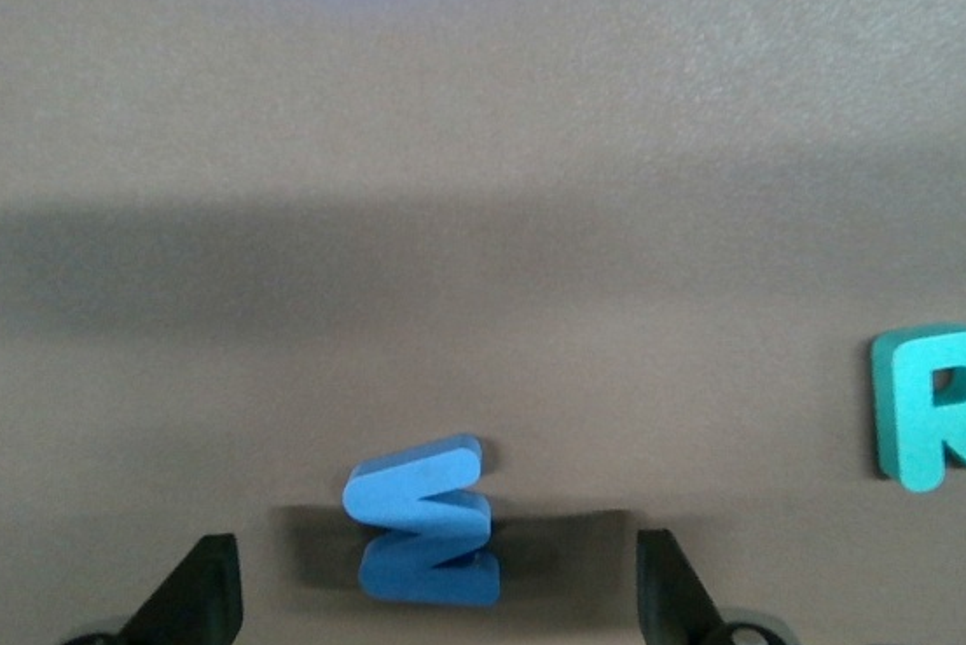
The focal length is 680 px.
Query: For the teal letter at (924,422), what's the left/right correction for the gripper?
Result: right by 10.2 centimetres
